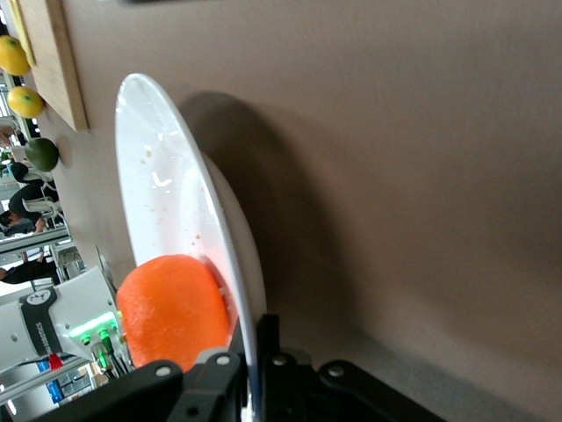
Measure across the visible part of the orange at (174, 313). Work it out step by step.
Actual size ≈ 5.4 cm
Endpoints: (124, 327), (222, 300)
Size in the image = √((222 - 124)² + (327 - 300)²) = 102 px
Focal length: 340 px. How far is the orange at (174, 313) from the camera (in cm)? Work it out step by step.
Distance from the camera = focal length × actual size / size in the image = 340 × 5.4 / 102 = 18.0 cm
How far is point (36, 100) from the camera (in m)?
0.713
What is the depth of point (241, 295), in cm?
12.0
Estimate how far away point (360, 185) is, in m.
0.122
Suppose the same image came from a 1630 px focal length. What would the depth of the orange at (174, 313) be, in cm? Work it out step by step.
Distance from the camera = focal length × actual size / size in the image = 1630 × 5.4 / 102 = 86.3 cm
